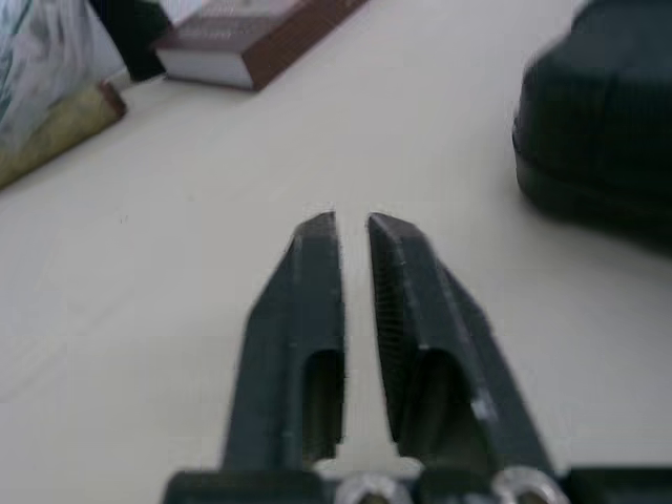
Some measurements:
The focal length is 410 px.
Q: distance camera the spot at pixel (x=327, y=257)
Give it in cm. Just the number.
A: 7.1
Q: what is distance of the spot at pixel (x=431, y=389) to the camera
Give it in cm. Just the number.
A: 6.2
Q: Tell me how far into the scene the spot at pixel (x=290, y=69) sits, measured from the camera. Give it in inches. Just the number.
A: 14.0
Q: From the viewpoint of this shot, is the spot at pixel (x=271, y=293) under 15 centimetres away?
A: Yes.
